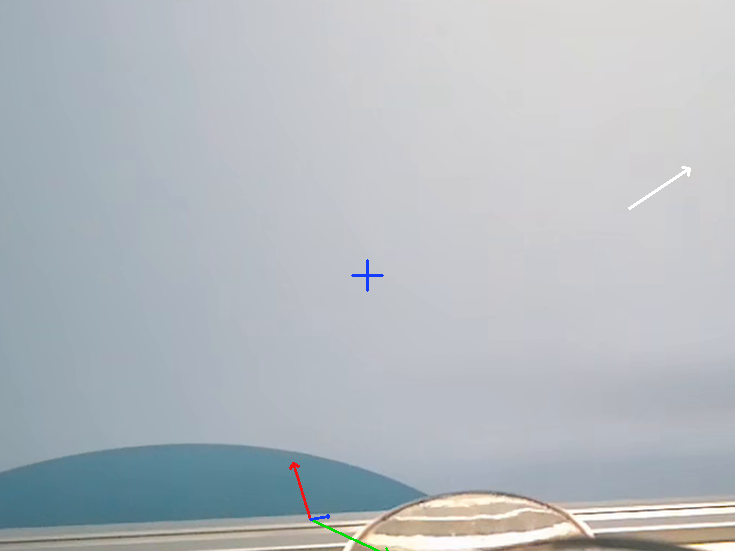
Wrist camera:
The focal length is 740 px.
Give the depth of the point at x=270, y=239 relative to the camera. 15 in
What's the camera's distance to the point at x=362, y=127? 15 in
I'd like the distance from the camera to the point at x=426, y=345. 15 in
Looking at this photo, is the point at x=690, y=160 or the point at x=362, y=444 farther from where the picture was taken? the point at x=362, y=444
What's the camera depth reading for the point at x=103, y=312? 16 in
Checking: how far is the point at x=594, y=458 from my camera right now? 15 in
